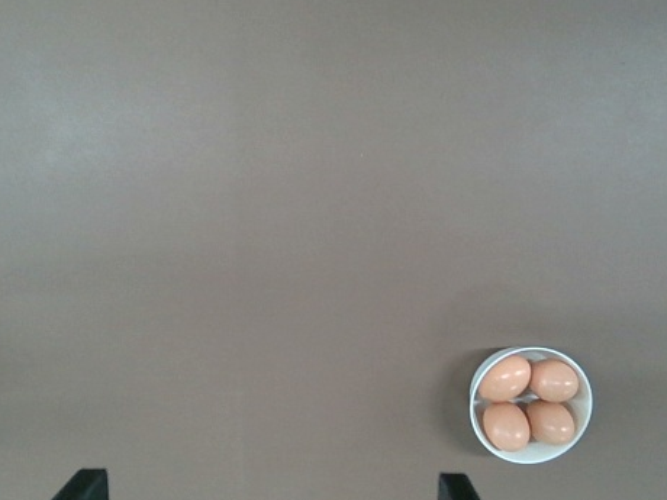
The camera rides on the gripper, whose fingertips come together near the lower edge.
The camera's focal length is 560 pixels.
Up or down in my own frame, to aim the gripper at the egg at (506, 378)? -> down
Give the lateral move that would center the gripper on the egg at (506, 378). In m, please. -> 0.199 metres right
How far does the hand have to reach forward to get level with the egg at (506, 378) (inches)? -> 14.5 inches
